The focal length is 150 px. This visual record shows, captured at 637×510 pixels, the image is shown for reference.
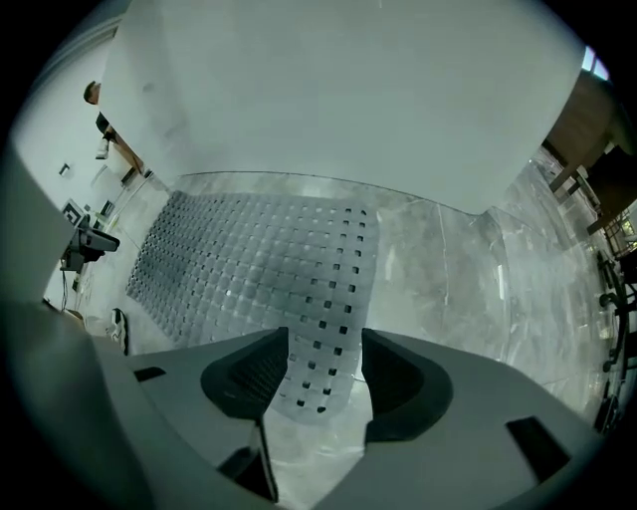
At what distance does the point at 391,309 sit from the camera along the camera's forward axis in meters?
0.188

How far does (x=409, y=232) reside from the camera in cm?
23.0

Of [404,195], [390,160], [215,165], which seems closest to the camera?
[390,160]

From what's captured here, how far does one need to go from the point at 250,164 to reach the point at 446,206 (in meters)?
0.475

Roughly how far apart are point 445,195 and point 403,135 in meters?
0.143

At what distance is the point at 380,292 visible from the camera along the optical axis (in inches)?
7.83

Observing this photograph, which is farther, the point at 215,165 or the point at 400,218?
the point at 215,165

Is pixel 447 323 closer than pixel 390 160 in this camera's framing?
Yes

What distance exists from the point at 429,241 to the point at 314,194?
232mm

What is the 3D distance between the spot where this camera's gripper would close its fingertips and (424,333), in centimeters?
17.0

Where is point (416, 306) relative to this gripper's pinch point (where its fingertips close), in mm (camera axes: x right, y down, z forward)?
(141, 19, 77)

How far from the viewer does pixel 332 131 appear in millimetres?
216

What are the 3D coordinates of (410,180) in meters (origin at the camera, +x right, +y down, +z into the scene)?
(0.169, -0.141, 0.241)

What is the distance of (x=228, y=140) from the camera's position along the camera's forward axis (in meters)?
0.285

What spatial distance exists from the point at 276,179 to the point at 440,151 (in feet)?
1.101

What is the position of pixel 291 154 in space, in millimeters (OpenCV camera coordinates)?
(-65, -217, 285)

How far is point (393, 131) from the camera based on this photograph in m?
0.181

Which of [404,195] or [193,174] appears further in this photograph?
[193,174]

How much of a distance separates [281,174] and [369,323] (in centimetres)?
36.0

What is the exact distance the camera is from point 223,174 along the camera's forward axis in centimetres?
38.4

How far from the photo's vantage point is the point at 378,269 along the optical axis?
213 mm

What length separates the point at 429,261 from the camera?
0.206m

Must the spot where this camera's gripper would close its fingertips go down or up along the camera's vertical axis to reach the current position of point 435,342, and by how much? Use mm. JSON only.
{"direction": "down", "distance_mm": 67}

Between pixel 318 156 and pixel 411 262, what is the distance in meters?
0.263

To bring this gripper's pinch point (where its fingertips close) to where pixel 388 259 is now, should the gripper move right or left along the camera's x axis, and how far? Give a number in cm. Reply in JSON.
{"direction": "right", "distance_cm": 11.0}

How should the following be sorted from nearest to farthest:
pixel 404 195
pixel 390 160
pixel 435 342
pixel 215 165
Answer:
1. pixel 435 342
2. pixel 390 160
3. pixel 404 195
4. pixel 215 165

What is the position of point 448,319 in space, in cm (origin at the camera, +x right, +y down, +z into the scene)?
(18.4, 9.3, 16.8)
